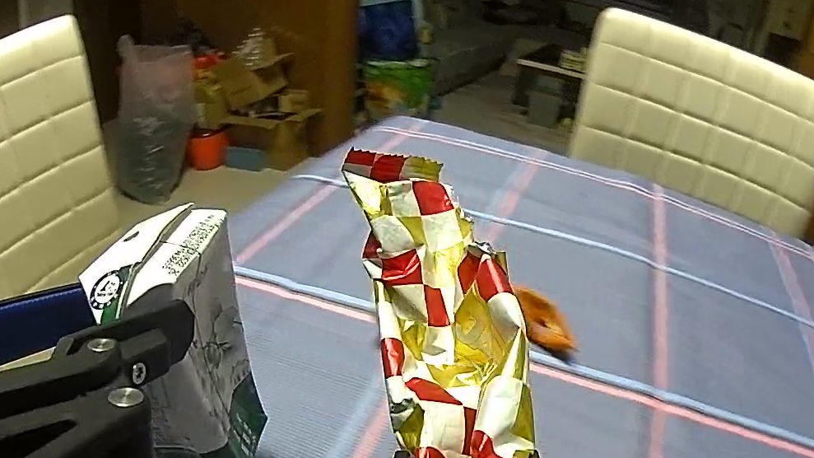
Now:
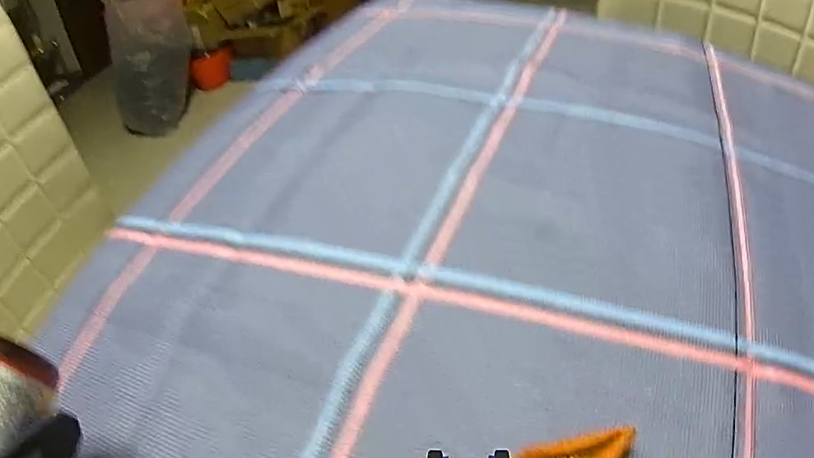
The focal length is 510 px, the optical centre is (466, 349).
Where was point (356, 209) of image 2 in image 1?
hidden
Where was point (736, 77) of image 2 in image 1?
[674, 210]
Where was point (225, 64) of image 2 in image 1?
[220, 148]
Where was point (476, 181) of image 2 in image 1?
hidden
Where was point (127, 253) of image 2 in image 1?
hidden
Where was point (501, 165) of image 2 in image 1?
hidden
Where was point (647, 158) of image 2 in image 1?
[594, 267]
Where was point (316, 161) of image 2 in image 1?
[349, 240]
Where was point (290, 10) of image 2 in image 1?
[290, 106]
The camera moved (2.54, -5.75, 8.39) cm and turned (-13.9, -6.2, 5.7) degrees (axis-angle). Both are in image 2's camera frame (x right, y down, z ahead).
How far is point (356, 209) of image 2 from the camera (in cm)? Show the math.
Match in image 1: hidden, so can't triangulate
Estimated depth: about 25.3 cm
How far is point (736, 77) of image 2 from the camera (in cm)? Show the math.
Match in image 1: (674, 210)
Lens distortion: too large to triangulate
Estimated depth: about 35.3 cm
